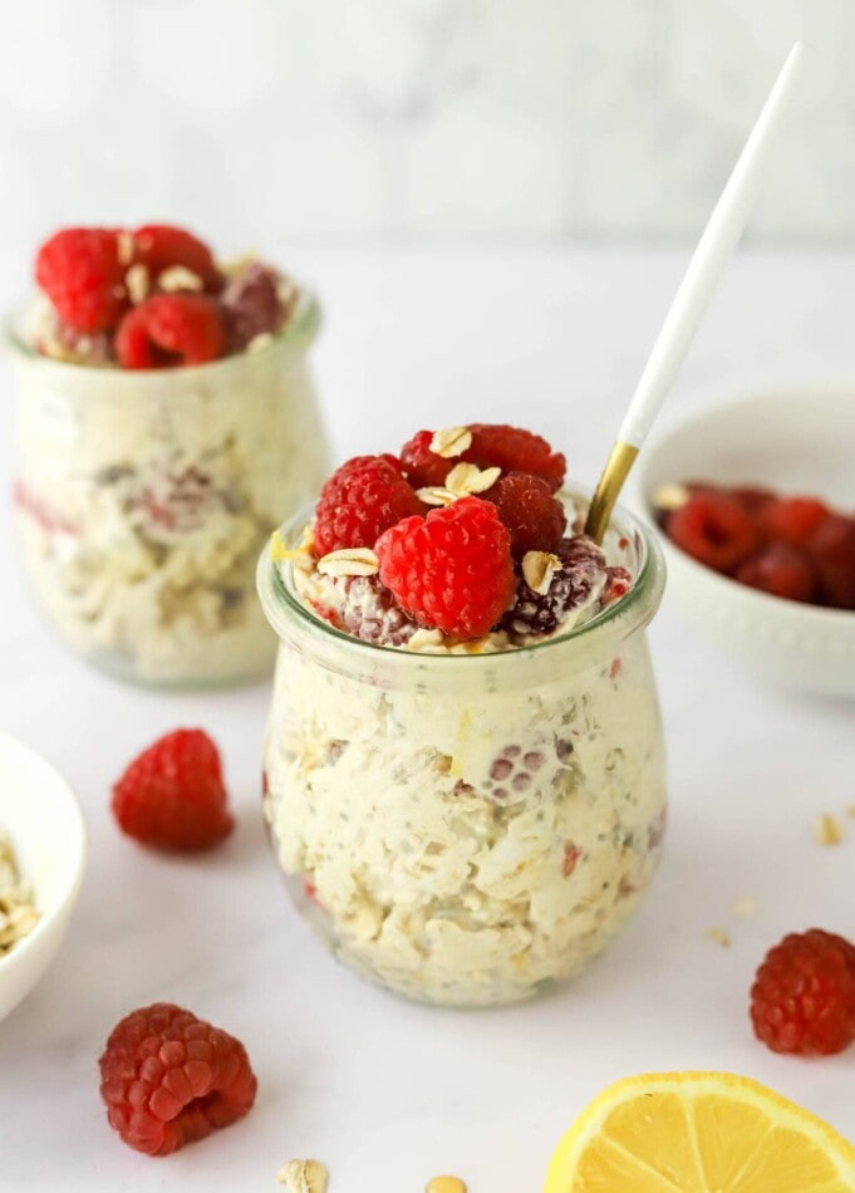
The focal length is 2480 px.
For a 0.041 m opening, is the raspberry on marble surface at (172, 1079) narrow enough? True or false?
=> True.
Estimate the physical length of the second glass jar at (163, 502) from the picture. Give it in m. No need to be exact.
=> 0.09 m.
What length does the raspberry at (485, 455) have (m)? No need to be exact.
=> 0.03 m.
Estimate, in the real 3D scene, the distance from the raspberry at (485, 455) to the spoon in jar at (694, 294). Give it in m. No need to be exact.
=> 0.05 m.
